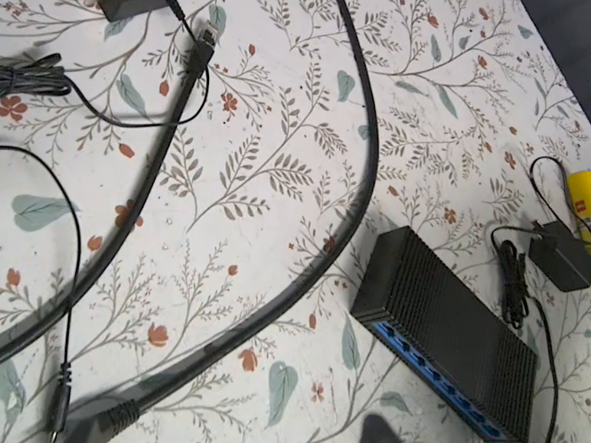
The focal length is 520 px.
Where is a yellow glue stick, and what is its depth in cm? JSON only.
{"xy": [588, 200], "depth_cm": 51.6}
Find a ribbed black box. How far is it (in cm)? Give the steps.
Pixel: (419, 309)
Endpoints: (369, 260), (529, 419)
Apparent size = √((529 - 369)² + (419 - 260)²) = 226 px
Physical size ≈ 14.5 cm
Depth = focal length × physical size / apparent size = 520 × 14.5 / 226 = 33.4 cm
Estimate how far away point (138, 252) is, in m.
0.279
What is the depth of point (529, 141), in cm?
53.9
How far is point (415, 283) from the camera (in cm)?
33.9
